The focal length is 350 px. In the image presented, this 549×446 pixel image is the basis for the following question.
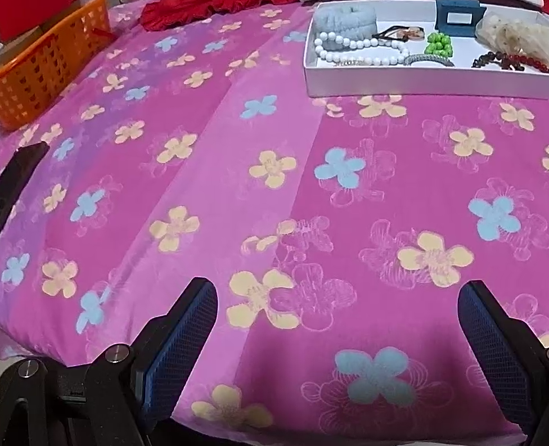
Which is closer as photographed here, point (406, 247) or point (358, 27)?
point (406, 247)

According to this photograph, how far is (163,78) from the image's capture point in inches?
16.68

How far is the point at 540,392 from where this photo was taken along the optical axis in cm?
5.4

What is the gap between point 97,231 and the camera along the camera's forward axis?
0.27m

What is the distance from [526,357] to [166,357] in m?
0.09

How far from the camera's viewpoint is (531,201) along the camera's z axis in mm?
197

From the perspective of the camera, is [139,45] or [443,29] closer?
[443,29]

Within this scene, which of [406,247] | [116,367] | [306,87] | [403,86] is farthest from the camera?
[306,87]

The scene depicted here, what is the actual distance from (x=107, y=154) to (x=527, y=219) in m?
0.39

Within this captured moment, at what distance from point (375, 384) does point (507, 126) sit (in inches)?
9.60

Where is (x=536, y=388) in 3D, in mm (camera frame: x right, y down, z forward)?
(57, 40, 55)

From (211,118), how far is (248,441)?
0.28 meters

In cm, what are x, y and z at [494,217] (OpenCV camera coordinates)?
(14.6, -0.2, 19.9)

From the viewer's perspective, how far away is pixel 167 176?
293mm

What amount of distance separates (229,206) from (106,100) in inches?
12.23

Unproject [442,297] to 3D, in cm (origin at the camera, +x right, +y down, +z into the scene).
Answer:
(9.4, 4.4, 17.8)

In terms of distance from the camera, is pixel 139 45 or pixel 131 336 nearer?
pixel 131 336

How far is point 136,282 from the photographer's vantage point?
0.23 meters

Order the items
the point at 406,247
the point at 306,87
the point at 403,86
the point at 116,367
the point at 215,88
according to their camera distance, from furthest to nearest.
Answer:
the point at 215,88
the point at 306,87
the point at 403,86
the point at 406,247
the point at 116,367

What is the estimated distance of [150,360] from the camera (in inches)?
3.07

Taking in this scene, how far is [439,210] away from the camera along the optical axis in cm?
21.3

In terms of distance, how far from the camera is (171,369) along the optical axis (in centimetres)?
8.4

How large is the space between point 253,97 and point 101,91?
0.897 ft
